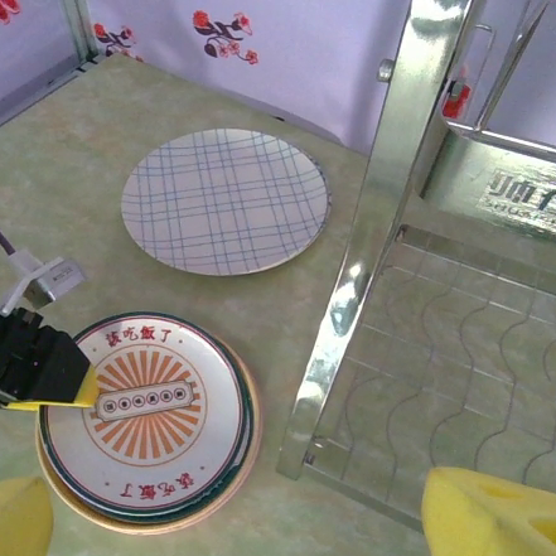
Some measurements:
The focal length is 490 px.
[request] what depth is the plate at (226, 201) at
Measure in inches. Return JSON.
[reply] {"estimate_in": 24.4}
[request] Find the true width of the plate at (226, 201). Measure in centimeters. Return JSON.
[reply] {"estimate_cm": 25.6}
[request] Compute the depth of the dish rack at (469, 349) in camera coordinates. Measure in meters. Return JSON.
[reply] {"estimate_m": 0.506}
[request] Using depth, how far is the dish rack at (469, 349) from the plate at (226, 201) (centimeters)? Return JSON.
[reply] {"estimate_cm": 32.8}
